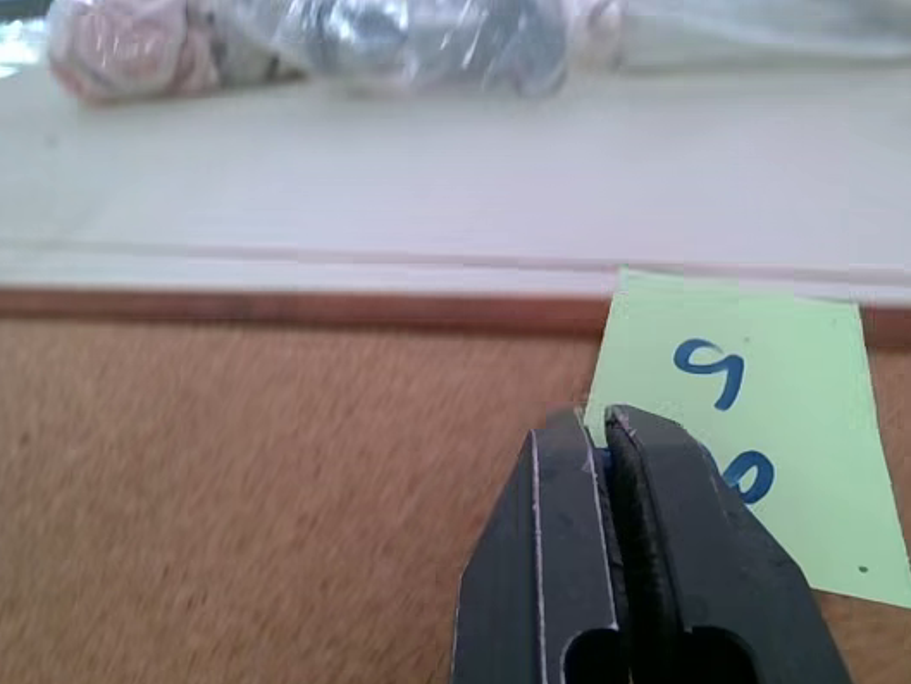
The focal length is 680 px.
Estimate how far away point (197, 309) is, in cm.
23.2
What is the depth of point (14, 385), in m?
0.209
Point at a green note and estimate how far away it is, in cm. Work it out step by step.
Position in the image: (799, 419)
Edges: (591, 395), (883, 457)
Span in the image = √((883 - 591)² + (457 - 395)²) = 299 px
Physical span ≈ 6.2 cm
Distance from the camera = focal length · physical span / span in the image = 680 · 6.2 / 299 = 14.1 cm
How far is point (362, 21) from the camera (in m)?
0.410
